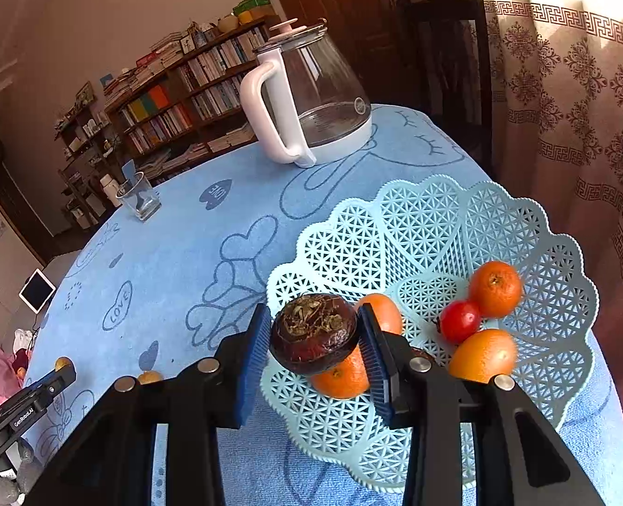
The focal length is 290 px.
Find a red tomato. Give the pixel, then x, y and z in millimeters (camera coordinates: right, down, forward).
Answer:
(460, 320), at (93, 43, 158)

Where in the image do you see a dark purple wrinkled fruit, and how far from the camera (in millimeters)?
[313,339], 107 millimeters

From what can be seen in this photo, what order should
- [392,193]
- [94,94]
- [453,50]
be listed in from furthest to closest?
[94,94]
[453,50]
[392,193]

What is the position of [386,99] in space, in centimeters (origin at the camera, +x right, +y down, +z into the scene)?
(51.5, -105.0, 170.8)

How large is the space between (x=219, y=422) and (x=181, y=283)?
283mm

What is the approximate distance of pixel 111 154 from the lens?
1.918 metres

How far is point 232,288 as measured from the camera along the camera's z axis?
0.284 m

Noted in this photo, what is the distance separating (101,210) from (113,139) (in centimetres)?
88.4

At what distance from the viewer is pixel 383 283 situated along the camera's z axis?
22.7 centimetres

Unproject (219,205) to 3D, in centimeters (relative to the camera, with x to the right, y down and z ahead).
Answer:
(-13.7, -7.0, 40.7)

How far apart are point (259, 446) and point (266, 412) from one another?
0.028 m

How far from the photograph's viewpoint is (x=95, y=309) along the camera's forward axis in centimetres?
34.8

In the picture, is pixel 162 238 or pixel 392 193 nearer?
pixel 392 193

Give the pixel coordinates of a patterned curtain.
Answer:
(617, 98)

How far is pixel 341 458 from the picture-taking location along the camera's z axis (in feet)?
0.375

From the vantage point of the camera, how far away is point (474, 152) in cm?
101.3

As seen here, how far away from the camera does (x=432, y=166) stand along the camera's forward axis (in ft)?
0.988

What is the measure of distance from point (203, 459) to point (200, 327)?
0.775 ft

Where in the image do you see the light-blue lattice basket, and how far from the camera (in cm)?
[431,233], 22.2 cm

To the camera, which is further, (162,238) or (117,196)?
(117,196)

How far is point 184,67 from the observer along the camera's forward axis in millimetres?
1549
